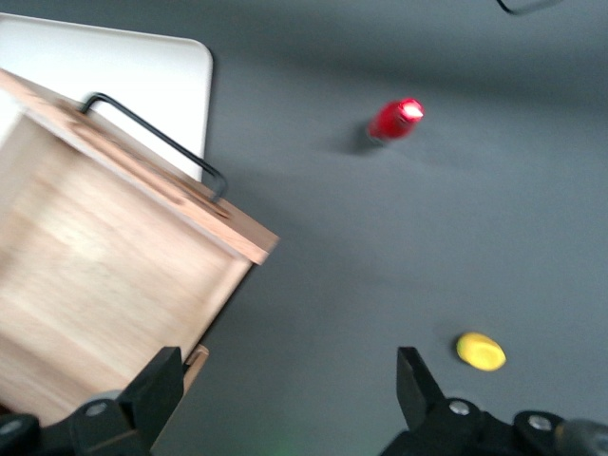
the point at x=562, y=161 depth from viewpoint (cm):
63.7
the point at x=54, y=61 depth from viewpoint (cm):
61.1
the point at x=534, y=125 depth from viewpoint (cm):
62.9
